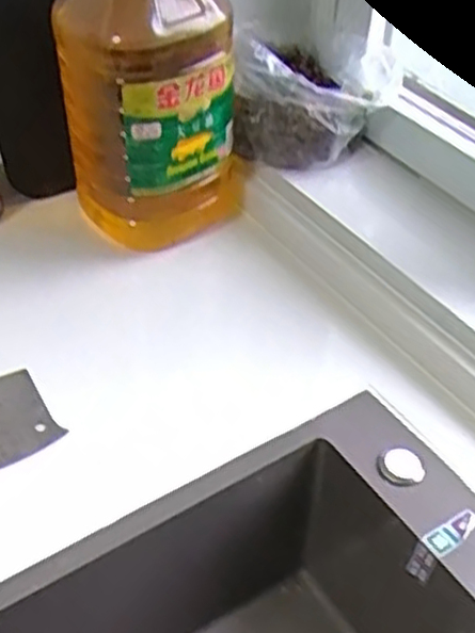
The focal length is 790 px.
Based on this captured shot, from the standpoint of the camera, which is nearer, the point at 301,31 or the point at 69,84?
the point at 69,84

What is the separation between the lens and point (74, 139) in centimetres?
79.5

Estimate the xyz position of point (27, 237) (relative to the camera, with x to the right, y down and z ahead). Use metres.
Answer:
(-0.246, -0.093, 0.921)

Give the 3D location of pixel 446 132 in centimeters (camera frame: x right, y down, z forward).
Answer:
(20.4, -18.0, 78.3)

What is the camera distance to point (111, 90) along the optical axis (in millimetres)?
724

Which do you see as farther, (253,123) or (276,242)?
(276,242)

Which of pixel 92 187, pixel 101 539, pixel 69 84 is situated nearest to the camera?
pixel 101 539

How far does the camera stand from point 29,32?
78.8cm

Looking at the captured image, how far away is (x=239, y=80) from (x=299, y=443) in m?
0.37

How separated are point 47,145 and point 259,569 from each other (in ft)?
1.67

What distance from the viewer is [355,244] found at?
812 mm

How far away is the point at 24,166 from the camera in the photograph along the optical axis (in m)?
0.88

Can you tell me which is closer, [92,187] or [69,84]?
[69,84]

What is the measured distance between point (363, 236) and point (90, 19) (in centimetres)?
33.3

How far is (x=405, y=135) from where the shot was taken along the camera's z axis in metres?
0.82

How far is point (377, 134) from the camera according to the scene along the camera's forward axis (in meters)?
0.85

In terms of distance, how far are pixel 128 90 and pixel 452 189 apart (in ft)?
1.09

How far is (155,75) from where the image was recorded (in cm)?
71.0

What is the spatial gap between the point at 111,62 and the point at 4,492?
0.46 metres

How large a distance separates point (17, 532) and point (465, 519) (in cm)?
49.4

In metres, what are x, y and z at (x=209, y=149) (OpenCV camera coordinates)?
(-0.028, -0.166, 0.790)

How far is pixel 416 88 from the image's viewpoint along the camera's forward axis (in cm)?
80.4

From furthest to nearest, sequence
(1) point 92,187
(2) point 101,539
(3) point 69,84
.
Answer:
(1) point 92,187, (3) point 69,84, (2) point 101,539
